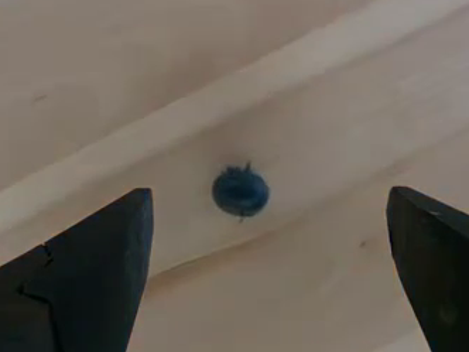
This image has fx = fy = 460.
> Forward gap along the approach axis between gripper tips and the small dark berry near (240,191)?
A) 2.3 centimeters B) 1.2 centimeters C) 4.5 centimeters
A
